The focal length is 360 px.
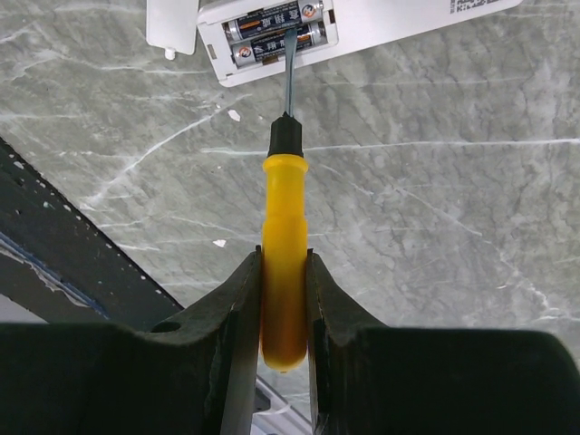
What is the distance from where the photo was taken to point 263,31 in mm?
162

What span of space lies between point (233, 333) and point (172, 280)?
254mm

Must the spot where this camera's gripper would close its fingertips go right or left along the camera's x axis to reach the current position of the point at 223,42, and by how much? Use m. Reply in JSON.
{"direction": "left", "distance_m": 0.029}

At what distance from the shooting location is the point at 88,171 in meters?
0.229

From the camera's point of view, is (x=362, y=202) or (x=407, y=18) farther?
(x=362, y=202)

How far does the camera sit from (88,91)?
19.6 cm

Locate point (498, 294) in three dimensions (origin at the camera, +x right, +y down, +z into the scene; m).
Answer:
(0.195, 0.076, 0.341)

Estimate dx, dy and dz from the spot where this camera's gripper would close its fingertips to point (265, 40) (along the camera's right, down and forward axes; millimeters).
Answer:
(-9, -100, 16)

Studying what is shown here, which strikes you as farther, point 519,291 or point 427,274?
point 519,291

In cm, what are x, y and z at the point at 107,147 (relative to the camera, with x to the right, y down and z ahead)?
(-11.7, -4.2, 21.9)

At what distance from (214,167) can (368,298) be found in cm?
19.2

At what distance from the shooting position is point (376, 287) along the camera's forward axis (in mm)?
325

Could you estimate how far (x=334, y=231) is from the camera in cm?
27.5

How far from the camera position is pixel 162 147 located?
0.221 meters

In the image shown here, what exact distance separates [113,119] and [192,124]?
4.5cm

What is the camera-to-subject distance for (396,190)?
0.830ft

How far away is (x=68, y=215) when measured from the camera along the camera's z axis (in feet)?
0.819

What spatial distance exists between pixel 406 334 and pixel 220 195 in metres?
0.224

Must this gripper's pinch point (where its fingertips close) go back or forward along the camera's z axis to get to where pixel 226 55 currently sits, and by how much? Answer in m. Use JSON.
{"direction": "forward", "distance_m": 0.020}

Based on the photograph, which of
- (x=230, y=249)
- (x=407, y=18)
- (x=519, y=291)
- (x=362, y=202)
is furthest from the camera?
(x=519, y=291)

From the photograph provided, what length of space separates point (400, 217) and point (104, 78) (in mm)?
213

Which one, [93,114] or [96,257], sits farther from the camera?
[96,257]

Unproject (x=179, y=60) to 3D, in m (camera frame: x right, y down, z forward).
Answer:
(-0.062, -0.083, 0.188)

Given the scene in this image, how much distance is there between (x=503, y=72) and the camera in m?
0.201

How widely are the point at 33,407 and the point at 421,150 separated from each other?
0.772 feet

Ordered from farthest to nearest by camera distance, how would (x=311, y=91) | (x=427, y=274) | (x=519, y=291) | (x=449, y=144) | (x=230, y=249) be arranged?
(x=519, y=291)
(x=427, y=274)
(x=230, y=249)
(x=449, y=144)
(x=311, y=91)

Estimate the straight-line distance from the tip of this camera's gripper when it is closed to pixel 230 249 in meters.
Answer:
0.141
